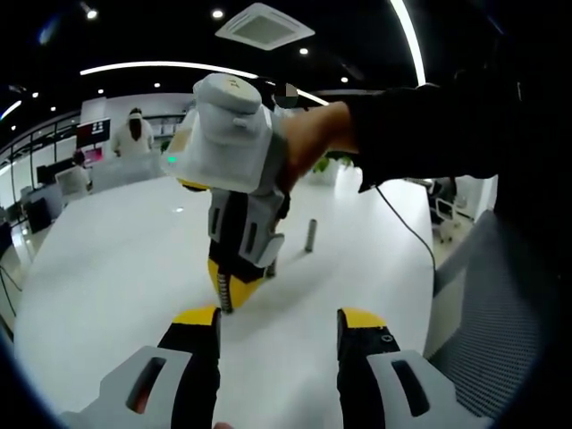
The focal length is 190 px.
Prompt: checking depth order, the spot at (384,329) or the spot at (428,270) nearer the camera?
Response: The spot at (384,329)

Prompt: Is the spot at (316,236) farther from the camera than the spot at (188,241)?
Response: Yes

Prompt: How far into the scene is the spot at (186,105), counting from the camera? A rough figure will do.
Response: 3605 millimeters

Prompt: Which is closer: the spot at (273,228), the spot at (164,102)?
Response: The spot at (273,228)

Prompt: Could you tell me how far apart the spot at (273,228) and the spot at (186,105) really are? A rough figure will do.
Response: 5133 millimeters

